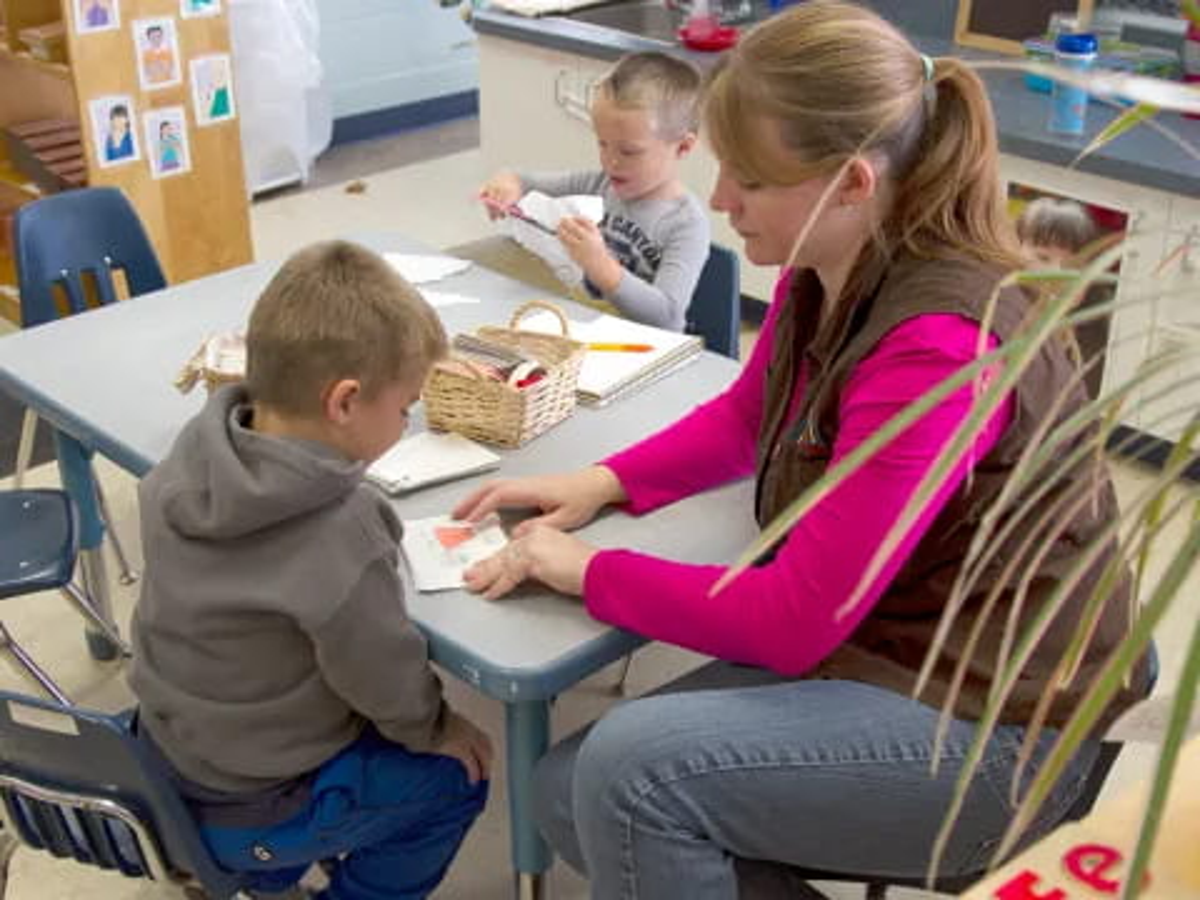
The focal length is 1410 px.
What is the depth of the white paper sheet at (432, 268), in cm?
235.4
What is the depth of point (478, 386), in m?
1.773
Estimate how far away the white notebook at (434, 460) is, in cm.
172.0
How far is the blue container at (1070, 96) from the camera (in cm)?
287.6
